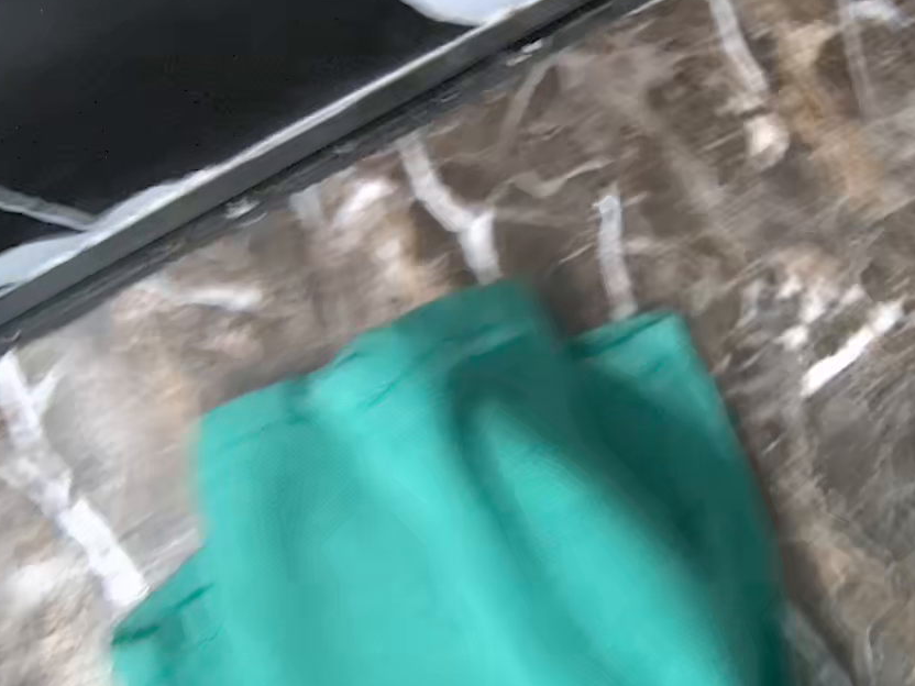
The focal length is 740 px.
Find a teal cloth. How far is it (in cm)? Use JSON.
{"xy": [484, 575], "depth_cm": 19.1}
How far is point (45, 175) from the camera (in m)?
0.27
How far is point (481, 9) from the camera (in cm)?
30.3
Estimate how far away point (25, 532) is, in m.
0.26
